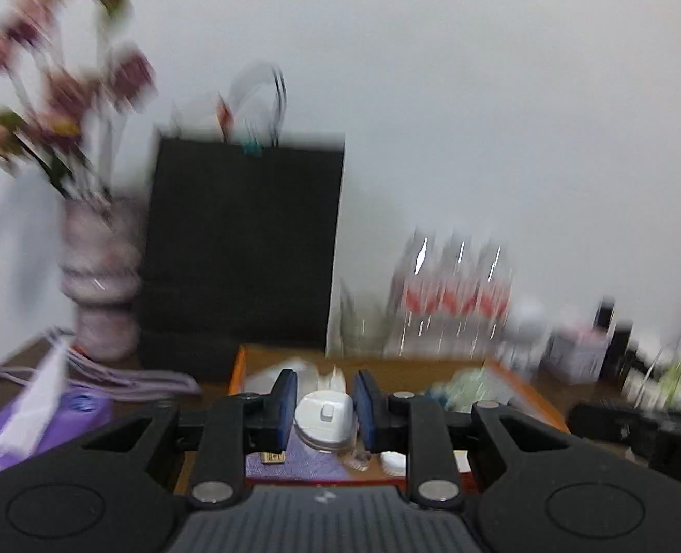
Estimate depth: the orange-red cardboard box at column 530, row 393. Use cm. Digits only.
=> 39.7
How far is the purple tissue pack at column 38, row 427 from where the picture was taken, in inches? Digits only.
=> 8.0
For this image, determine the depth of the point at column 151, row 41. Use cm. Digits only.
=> 48.9
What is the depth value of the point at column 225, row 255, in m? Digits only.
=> 0.469
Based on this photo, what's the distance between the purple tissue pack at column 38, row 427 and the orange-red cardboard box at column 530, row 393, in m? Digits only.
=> 0.483
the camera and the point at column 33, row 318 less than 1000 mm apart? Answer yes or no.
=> yes
